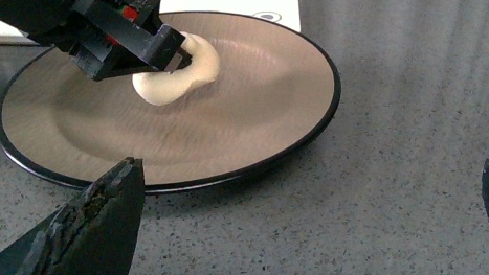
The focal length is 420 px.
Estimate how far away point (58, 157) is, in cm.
22.0
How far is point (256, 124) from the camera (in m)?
0.279
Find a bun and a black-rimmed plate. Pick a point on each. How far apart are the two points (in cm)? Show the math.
Bun: pixel (182, 78), depth ≈ 28.7 cm
Black-rimmed plate: pixel (270, 104), depth ≈ 30.0 cm
Difference in the image plane ≈ 6.3 cm
Depth difference = 30.0 - 28.7 = 1.3 cm
Straight-line distance = sqrt(difference in the image plane^2 + depth difference^2) = sqrt(6.3^2 + 1.3^2) = 6.4 cm
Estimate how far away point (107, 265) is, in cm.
8.2
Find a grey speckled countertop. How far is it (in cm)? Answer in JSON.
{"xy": [437, 83], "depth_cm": 38.3}
